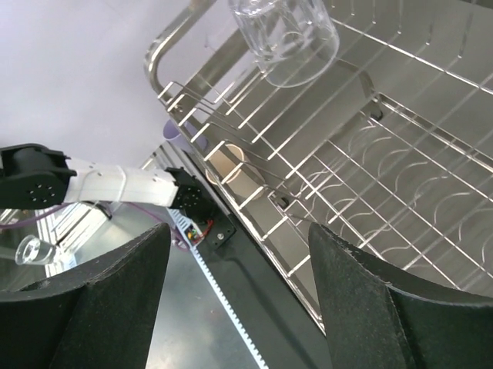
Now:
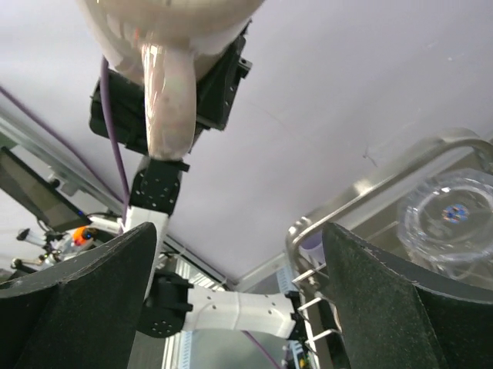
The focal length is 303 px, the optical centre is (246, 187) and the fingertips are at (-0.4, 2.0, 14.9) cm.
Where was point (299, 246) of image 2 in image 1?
[156, 71]
